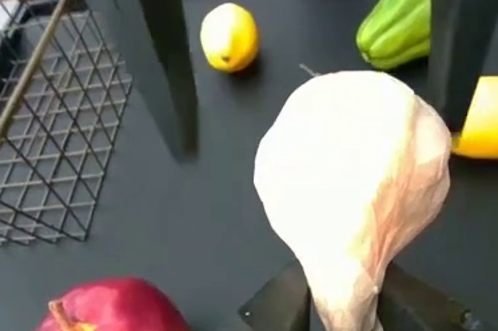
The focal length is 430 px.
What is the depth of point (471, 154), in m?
0.281
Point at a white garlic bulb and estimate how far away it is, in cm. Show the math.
Location: (354, 147)
Opposite edges: (255, 161), (414, 237)
Apparent size = sqrt((414 - 255)^2 + (237 - 161)^2) = 176 px
Actual size: about 4.0 cm
Distance = focal length * actual size / apparent size = 430 * 4.0 / 176 = 9.8 cm
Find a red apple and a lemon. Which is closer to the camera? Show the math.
Red apple: pixel (114, 326), depth: about 20.2 cm
Lemon: pixel (230, 28), depth: about 36.6 cm
Comparison: 20.2 < 36.6
Closer to the camera: red apple
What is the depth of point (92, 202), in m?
0.352
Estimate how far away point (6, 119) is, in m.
0.230
